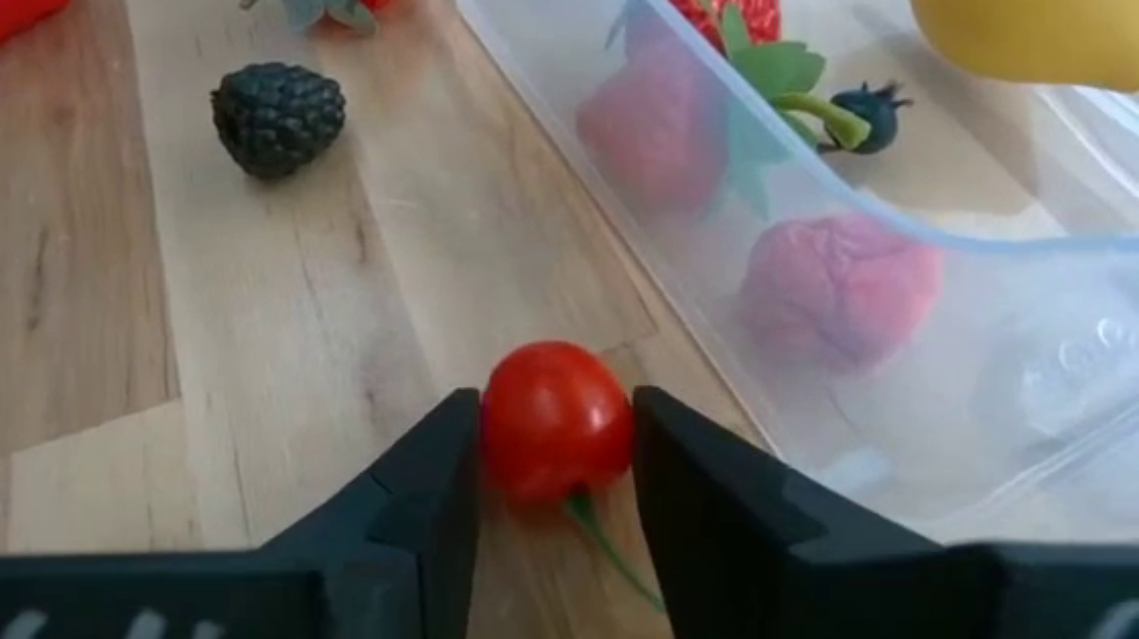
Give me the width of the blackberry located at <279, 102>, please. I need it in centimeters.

Probably around 2.7 cm.

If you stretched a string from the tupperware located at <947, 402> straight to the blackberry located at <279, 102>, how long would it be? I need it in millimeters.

Roughly 140 mm.

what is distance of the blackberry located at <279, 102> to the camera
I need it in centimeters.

About 13.3 cm from the camera.

